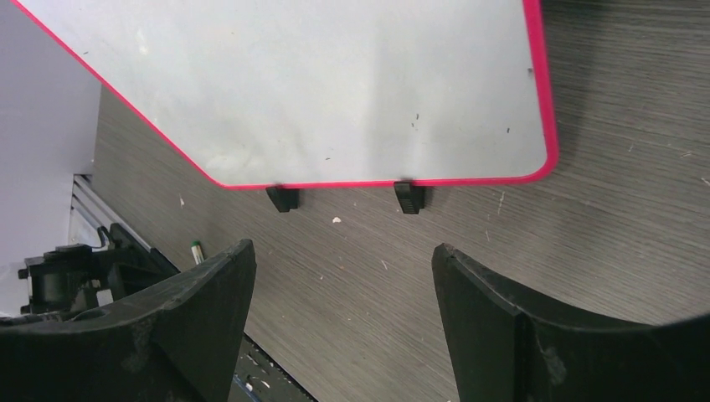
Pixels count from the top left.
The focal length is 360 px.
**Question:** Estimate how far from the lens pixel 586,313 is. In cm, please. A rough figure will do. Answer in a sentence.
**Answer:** The z-distance from the camera to pixel 586,313 is 8 cm.

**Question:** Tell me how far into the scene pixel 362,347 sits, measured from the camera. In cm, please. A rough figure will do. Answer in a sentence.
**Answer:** The depth at pixel 362,347 is 34 cm.

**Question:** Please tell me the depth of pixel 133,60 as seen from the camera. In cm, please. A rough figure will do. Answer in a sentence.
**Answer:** From the viewpoint of this photo, pixel 133,60 is 28 cm away.

